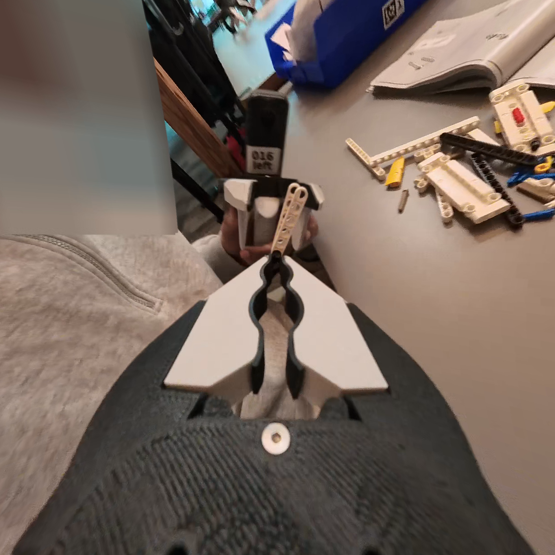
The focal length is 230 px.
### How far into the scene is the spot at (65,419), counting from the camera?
14.0 cm

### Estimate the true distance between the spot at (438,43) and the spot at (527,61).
13.5 cm

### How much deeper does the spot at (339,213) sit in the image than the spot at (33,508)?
16.3 cm

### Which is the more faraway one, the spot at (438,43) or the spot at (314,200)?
The spot at (438,43)

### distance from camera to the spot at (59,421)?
13.8 cm

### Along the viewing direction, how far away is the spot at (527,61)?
23.2 cm

